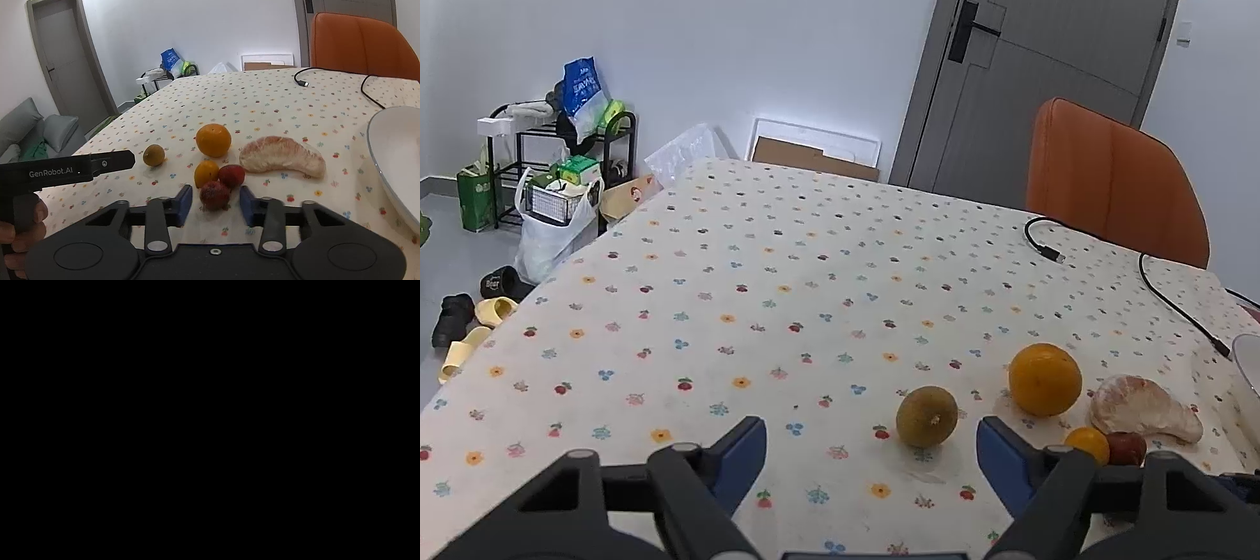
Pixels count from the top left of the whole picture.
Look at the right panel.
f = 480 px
Q1. In this image, which is closer: the brown-green round fruit @ (925,417) or the orange chair @ (1115,186)?
A1. brown-green round fruit

Q2. what depth is the peeled pomelo segment @ (1142,410) at
(in millimeters) Leave out the unit.
A2. 240

Q3. How far does the camera sit from the rack @ (603,136)? (in millimeters) Leave out the unit.
A3. 1379

Q4. Check whether the width of the brown-green round fruit @ (925,417) is under 10 millimetres.
A4. No.

